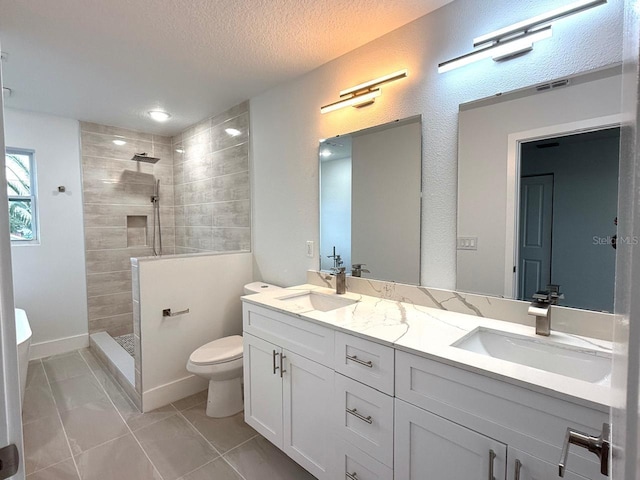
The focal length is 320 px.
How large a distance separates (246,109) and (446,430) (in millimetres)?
2846

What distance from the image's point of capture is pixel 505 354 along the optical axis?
1350 millimetres

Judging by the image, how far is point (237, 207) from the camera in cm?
310

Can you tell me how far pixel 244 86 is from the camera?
262 cm

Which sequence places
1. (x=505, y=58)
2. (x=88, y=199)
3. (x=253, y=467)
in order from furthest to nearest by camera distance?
(x=88, y=199), (x=253, y=467), (x=505, y=58)

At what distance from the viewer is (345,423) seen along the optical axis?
142 centimetres

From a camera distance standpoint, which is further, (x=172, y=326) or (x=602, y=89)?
(x=172, y=326)

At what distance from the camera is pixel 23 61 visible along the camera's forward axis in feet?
7.12

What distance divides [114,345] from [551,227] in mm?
3844

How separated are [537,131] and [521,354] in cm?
94

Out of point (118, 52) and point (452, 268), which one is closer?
point (452, 268)

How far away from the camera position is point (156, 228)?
159 inches

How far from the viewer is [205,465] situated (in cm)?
183

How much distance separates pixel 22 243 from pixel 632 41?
4381 mm

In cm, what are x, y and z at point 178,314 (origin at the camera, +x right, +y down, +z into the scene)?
(-112, 59, 252)

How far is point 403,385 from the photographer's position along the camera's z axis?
1209 millimetres

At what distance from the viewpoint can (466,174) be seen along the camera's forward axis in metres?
1.60

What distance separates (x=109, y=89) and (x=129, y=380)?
7.85 feet

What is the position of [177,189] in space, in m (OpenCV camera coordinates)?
(-1.81, -0.64, 4.06)

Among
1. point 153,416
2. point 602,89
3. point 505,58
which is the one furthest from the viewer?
point 153,416

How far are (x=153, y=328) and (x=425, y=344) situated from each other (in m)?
2.04

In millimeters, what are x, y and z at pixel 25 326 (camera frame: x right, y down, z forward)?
(-2285, 671, 2473)
